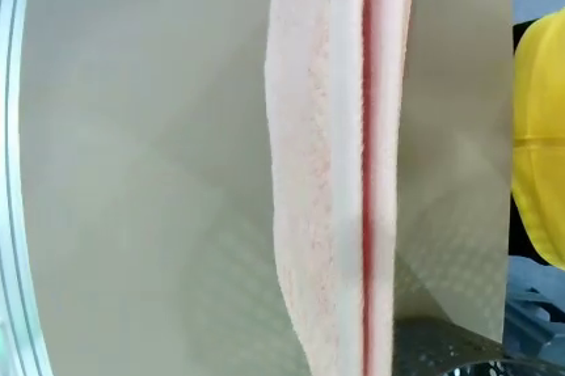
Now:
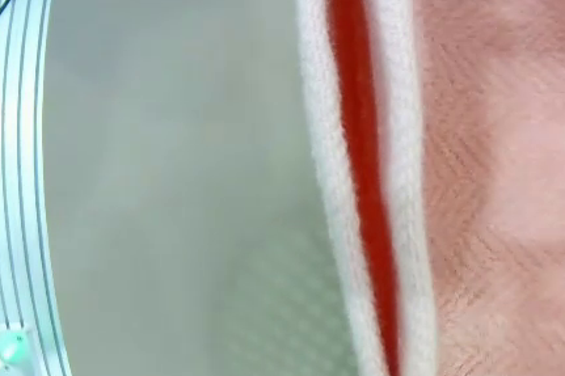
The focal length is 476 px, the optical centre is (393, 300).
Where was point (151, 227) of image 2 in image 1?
[123, 210]
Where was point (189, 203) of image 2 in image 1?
[159, 186]
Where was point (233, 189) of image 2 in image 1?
[200, 171]
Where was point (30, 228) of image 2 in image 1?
[3, 223]
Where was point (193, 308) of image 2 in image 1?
[164, 287]
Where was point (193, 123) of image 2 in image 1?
[162, 111]
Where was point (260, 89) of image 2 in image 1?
[223, 78]
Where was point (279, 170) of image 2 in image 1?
[243, 153]
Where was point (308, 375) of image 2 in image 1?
[276, 347]
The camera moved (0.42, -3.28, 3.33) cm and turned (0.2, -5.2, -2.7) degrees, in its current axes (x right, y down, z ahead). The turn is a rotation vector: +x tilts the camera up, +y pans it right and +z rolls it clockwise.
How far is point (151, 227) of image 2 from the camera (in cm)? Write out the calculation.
In image 1: (123, 210)
Lens distortion: too large to triangulate
Depth ≈ 44.5 cm
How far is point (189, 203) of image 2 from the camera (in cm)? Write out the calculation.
In image 1: (159, 186)
Lens distortion: too large to triangulate
Depth ≈ 44.8 cm
